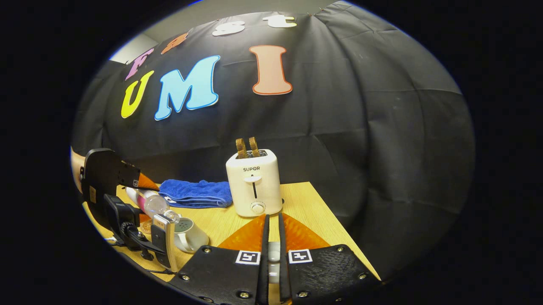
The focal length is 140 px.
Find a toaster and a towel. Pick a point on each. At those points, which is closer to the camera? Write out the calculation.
Toaster: at (253, 170), depth ≈ 28.8 cm
Towel: at (200, 195), depth ≈ 38.2 cm
Depths: 28.8 < 38.2
Answer: toaster
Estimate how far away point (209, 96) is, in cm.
45.1
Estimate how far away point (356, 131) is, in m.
0.420
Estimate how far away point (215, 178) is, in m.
0.526
